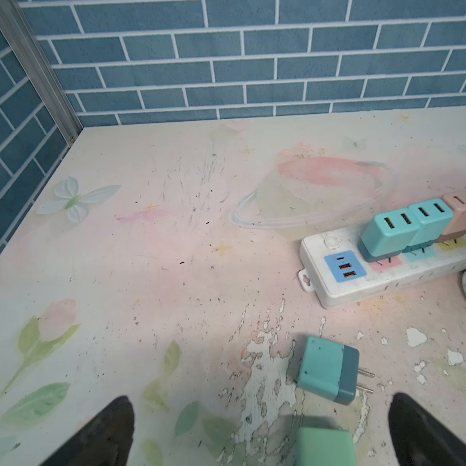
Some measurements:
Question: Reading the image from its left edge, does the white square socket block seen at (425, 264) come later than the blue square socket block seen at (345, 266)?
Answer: Yes

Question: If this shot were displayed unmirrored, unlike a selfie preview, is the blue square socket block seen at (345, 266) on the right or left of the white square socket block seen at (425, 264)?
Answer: Left

